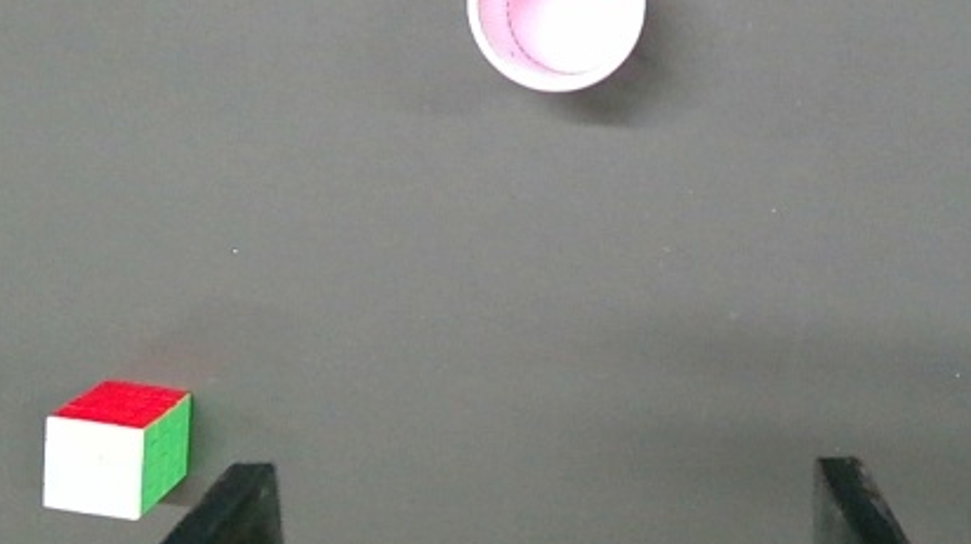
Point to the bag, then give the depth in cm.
I can't spot any bag.
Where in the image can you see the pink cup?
557,1
